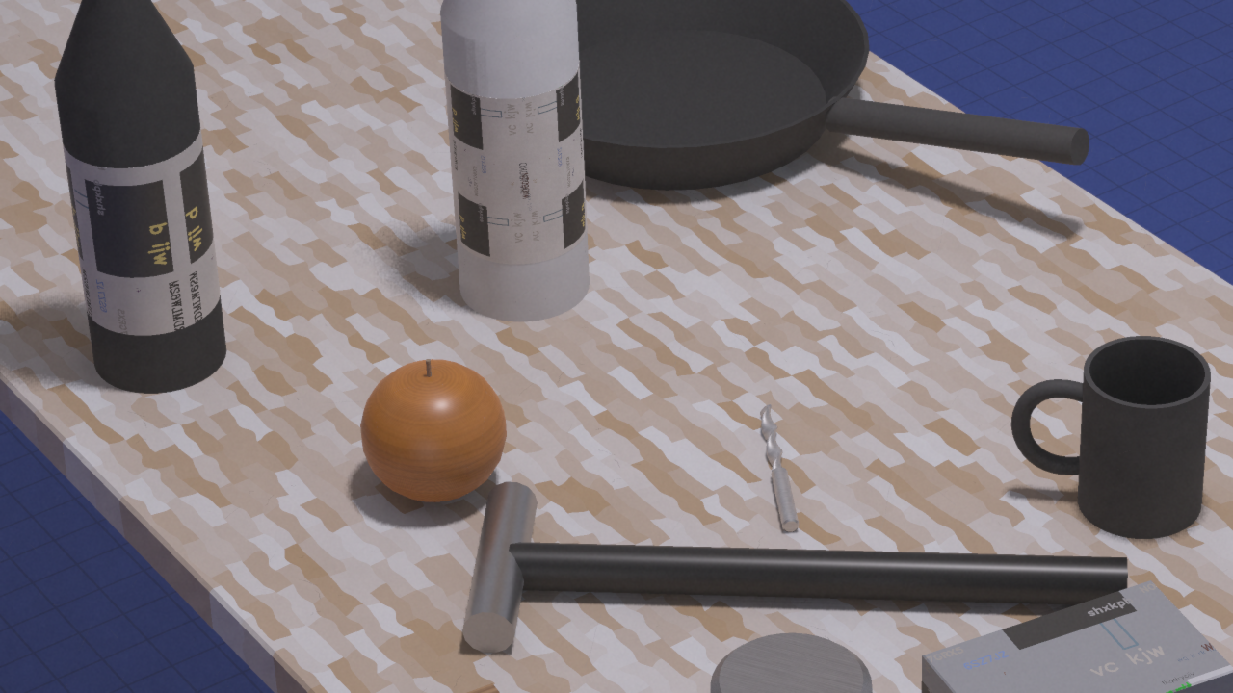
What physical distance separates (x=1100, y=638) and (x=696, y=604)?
0.231 meters

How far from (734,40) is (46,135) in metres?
0.444

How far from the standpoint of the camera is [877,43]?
4.210m

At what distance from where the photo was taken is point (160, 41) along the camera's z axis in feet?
6.417

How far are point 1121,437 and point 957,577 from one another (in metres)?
0.114

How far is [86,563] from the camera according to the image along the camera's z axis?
3458 mm

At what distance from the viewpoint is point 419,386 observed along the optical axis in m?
1.929

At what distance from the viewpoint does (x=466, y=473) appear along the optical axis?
1.929 meters

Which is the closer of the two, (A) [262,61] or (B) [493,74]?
(B) [493,74]

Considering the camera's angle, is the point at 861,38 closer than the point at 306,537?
No

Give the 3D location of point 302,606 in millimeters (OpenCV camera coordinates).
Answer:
(-163, 136, 1893)

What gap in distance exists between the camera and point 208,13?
2413 mm

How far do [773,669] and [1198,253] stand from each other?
2240 millimetres

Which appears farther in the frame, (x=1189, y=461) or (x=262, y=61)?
(x=262, y=61)

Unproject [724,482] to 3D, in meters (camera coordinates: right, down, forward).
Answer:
(0.059, 0.074, 1.969)

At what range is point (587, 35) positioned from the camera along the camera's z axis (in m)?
2.350

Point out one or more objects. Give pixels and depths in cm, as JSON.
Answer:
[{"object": "pan", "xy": [751, 93], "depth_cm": 229.6}, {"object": "mug", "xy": [1132, 435], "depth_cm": 187.9}]

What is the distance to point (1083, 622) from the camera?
1.764 m
